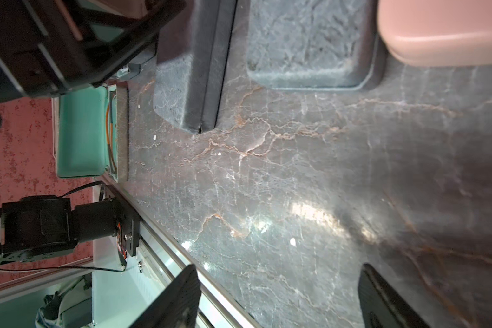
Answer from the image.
1. How far do the fingertips need to slide left or right to match up with the grey case @ (315, 46)?
Probably 1.6 cm to the right.
2. How far do you have to raise or lower the gripper, in its own frame, to point straight at the grey case @ (315, 46)?
About 8.7 cm up.
3. How far forward, along the gripper's axis, is the grey case @ (315, 46) from the tips of the jaws?
4.1 cm from the fingertips.
